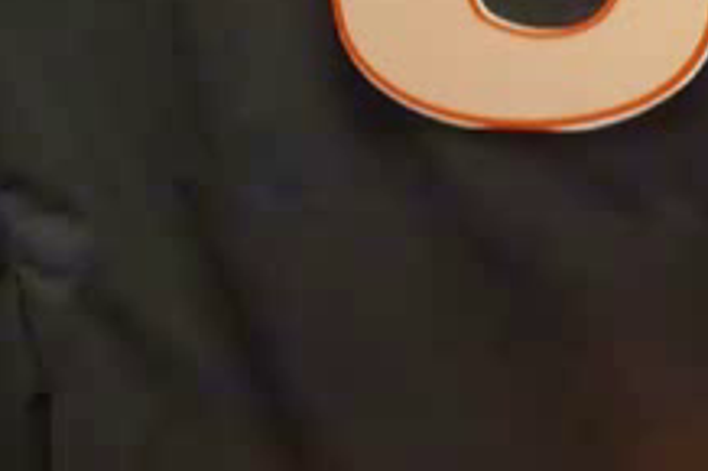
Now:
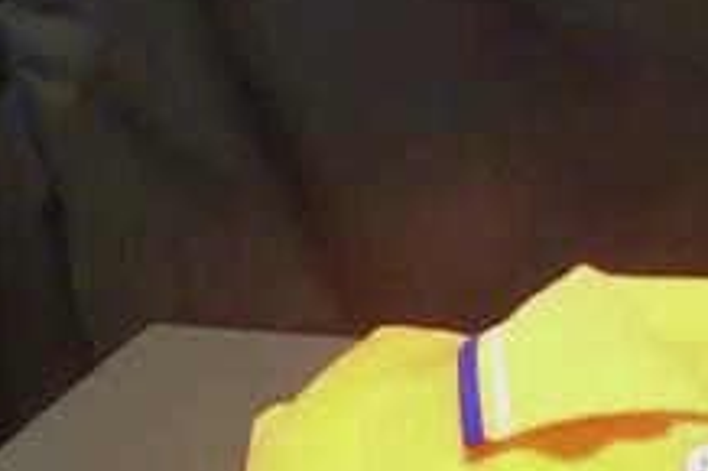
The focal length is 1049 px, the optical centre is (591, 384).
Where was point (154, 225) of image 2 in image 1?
[132, 424]
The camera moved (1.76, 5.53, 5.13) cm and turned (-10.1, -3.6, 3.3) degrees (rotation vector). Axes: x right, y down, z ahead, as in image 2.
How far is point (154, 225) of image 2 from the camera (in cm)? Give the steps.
Match in image 1: (132, 424)
Lens distortion: too large to triangulate
Depth by eye ~ 74.1 cm
